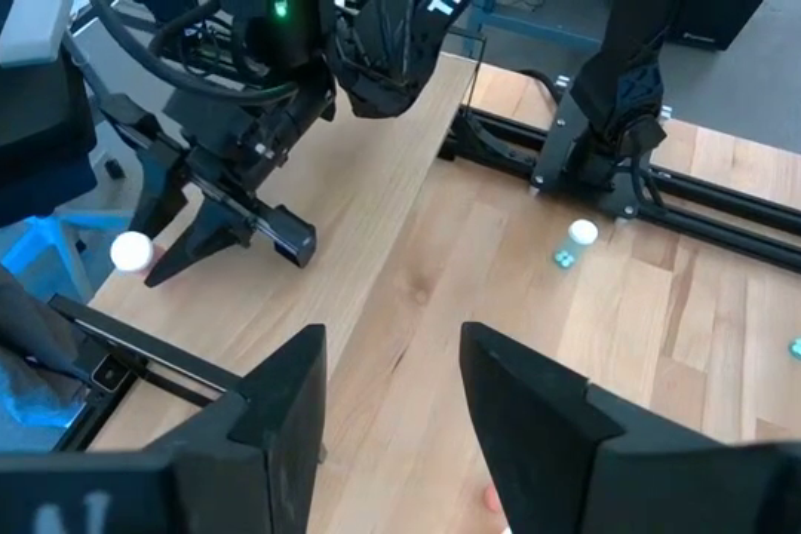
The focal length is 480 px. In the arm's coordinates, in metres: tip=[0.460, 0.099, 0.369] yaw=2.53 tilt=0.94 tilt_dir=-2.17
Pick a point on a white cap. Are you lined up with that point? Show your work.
White cap: pixel (134, 249)
Going straight down, the gripper lands at: (374, 518)
Gap right in the image ≈ -0.159 m
Gap up in the image ≈ 0.136 m
Image right, in the arm's axes = (cos(yaw), sin(yaw)) = (cos(2.53), sin(2.53)) = (-0.819, 0.574)
Image up, in the arm's axes = (-sin(yaw), cos(yaw)) = (-0.574, -0.819)
Move = gap right × image right + gap up × image up = -0.159 × (-0.819, 0.574) + 0.136 × (-0.574, -0.819) = (0.052, -0.203) m
New position = tip + move = (0.460, 0.099) + (0.052, -0.203) = (0.512, -0.104) m
Length of the move = √(0.052² + (-0.203)²) = 0.210 m
Lined up (within 0.02 m)? 0.210 ≥ 0.02, so no
